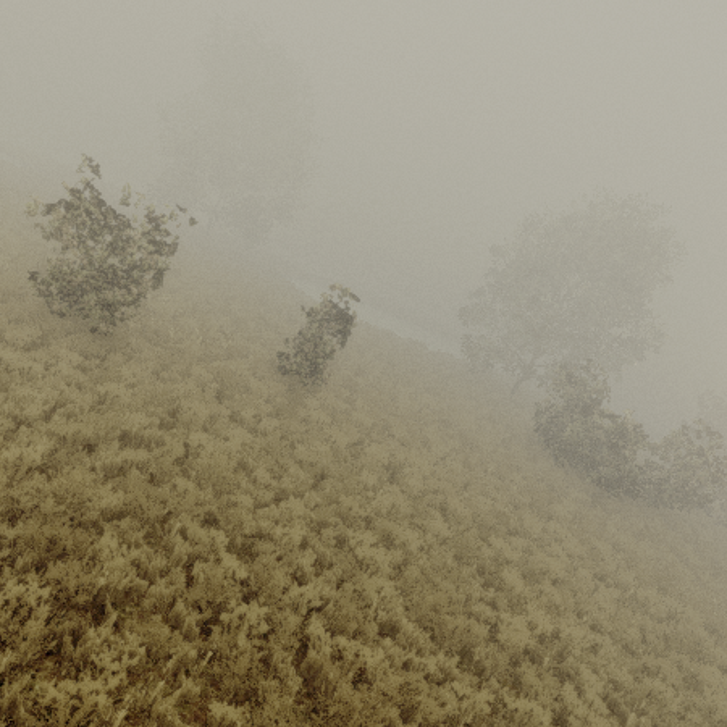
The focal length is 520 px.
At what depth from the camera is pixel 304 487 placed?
1003 centimetres

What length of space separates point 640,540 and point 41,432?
17.6 m

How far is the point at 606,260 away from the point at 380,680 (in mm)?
30653

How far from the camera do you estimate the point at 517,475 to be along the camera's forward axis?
1726 cm

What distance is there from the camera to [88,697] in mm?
4281

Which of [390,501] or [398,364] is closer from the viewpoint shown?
[390,501]

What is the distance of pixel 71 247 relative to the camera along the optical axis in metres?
10.4

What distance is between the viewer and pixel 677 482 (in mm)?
22148

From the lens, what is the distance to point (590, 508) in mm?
18846

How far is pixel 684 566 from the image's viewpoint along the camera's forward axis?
1741 cm

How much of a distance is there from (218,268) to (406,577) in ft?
87.4

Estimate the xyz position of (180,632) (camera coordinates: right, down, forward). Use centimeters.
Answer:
(-214, 312, 590)

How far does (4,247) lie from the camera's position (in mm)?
15123

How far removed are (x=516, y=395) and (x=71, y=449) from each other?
3455 cm

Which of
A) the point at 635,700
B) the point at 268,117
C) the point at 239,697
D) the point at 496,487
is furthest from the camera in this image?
the point at 268,117

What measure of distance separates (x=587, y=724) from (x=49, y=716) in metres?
7.15

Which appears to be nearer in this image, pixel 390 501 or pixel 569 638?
pixel 569 638

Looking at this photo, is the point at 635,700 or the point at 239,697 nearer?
the point at 239,697

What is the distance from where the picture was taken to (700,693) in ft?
32.5

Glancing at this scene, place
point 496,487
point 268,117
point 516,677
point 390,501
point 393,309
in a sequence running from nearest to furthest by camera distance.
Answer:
point 516,677 → point 390,501 → point 496,487 → point 268,117 → point 393,309
